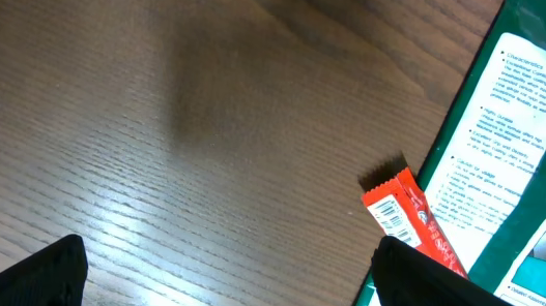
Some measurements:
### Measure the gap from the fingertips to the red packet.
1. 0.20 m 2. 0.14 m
2

